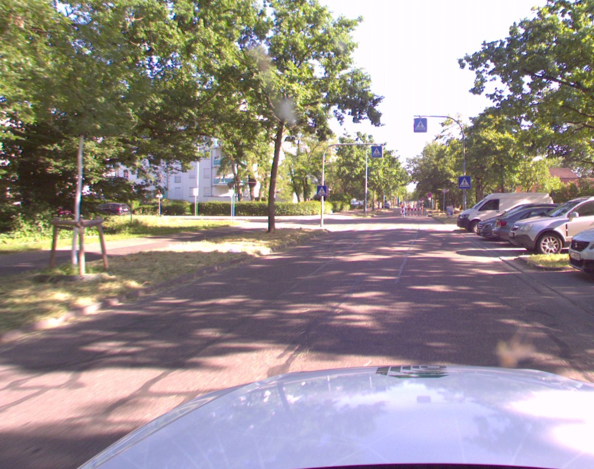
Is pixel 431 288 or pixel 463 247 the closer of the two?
pixel 431 288

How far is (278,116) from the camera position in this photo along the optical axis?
2045cm

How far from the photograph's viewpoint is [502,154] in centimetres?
3153

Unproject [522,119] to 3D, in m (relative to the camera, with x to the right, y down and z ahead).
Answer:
(11.03, -5.54, 18.88)

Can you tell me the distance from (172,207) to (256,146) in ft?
89.9

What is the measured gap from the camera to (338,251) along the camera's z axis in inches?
560

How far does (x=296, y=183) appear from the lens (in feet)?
220

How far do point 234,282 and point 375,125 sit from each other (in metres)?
14.3

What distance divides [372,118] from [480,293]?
50.2ft

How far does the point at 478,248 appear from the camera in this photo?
1343 cm

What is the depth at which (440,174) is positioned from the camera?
55.3 meters

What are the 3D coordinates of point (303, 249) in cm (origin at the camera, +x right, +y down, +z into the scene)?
(40, 51, 1574)

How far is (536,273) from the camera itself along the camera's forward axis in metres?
8.35

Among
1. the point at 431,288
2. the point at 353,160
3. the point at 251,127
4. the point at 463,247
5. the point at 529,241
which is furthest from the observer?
the point at 353,160

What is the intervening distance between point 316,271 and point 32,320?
5082mm

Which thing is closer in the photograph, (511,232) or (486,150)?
(511,232)

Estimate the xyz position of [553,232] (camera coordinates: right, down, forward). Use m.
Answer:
(7.40, 0.03, 11.10)

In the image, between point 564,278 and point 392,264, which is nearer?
point 564,278

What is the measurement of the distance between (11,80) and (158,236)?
11.4m

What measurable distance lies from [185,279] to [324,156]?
55.3 m

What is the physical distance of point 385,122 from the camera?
21.2 m

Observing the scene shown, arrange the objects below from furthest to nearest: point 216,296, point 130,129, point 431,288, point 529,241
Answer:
1. point 529,241
2. point 130,129
3. point 216,296
4. point 431,288

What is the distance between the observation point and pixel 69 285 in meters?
8.18
